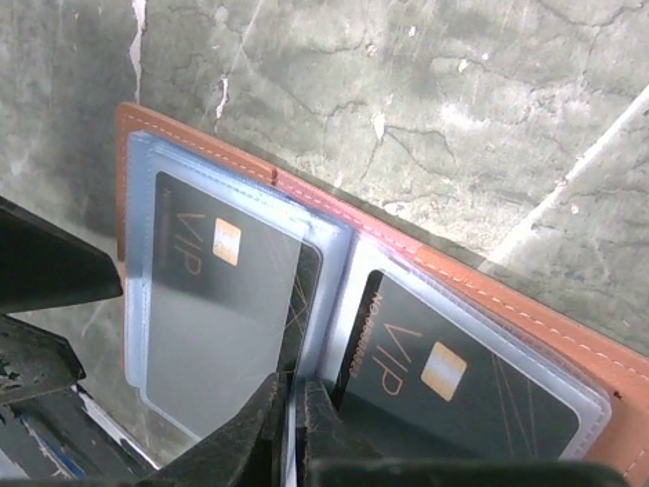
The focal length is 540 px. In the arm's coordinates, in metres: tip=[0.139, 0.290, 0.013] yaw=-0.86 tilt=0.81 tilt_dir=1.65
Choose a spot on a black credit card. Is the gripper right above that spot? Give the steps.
Black credit card: at (232, 279)
Going straight down, the gripper lands at: (314, 375)
Gap right in the picture ≈ -0.021 m
Gap up in the picture ≈ 0.026 m
Picture right, in the arm's axes = (cos(yaw), sin(yaw)) = (cos(-0.86), sin(-0.86)) = (0.652, -0.758)
Picture up, in the arm's axes = (-sin(yaw), cos(yaw)) = (0.758, 0.652)
Move = gap right × picture right + gap up × picture up = -0.021 × (0.652, -0.758) + 0.026 × (0.758, 0.652) = (0.006, 0.033) m
Target = tip + move = (0.139, 0.290) + (0.006, 0.033) = (0.145, 0.323) m
Length of the move = √(0.006² + 0.033²) = 0.034 m
Lined up (within 0.02 m)? 0.034 ≥ 0.02, so no
